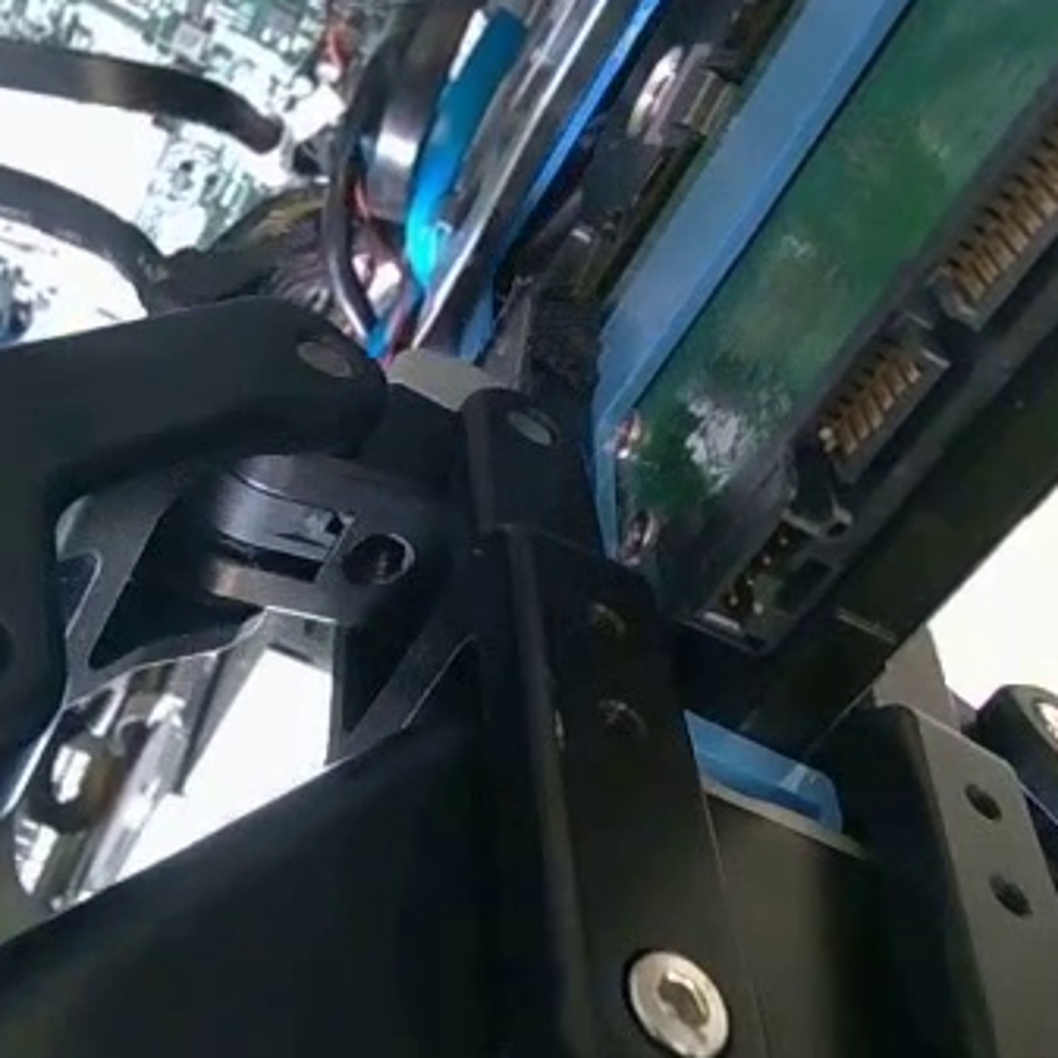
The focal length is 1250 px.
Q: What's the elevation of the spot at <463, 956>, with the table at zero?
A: 27.4 cm
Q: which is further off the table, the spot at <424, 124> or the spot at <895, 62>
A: the spot at <895, 62>
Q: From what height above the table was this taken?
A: 31.5 cm
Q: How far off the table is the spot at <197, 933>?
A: 27.7 cm
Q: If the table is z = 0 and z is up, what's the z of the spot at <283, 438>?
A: 23.2 cm
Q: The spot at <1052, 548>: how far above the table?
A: 0.0 cm
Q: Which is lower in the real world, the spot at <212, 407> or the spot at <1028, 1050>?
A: the spot at <212, 407>
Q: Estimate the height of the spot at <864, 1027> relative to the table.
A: 27.1 cm
